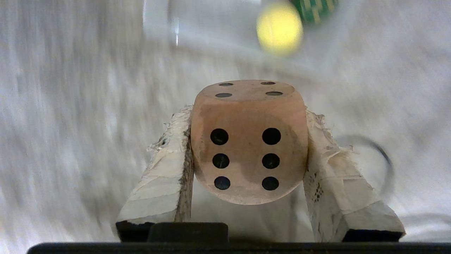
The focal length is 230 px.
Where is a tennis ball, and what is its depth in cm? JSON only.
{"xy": [279, 24], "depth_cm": 31.5}
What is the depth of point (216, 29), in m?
0.375
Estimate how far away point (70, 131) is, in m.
0.476
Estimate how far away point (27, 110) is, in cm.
45.9
